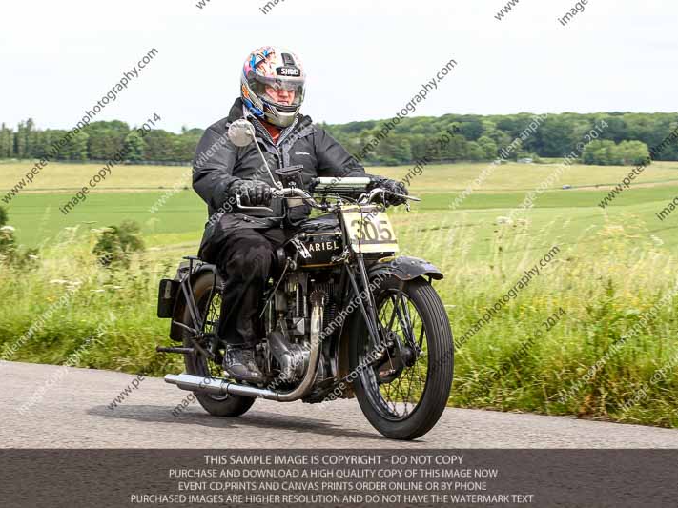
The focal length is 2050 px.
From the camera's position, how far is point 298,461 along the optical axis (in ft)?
33.7

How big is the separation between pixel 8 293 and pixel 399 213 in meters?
5.37

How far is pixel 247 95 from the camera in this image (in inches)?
529

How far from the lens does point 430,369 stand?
36.3ft

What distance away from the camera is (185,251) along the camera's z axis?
4655 cm

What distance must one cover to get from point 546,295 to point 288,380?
7.58 m

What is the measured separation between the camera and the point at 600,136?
54111 mm

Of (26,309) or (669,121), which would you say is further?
(669,121)

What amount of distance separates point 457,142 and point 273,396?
1647 inches

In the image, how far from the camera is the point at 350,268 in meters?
12.2

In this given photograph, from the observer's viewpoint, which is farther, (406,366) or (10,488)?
(406,366)

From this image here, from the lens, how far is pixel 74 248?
29.8 metres

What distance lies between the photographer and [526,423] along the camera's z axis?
43.0 ft

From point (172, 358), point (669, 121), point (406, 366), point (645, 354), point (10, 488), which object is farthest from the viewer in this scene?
point (669, 121)

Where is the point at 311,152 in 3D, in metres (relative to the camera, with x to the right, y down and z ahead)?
(-0.18, -0.68, 13.65)

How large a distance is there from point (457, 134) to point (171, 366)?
34.0 m

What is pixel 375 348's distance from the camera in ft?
39.0

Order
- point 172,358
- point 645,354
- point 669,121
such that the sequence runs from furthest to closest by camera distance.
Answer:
point 669,121, point 172,358, point 645,354

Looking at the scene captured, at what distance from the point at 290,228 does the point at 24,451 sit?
301 centimetres

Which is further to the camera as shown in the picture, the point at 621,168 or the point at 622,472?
the point at 621,168

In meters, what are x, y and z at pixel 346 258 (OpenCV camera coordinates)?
(0.04, 0.03, 12.05)

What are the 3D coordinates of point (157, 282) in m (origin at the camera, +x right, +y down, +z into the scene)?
(-2.18, 0.34, 24.65)

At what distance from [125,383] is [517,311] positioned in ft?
13.8
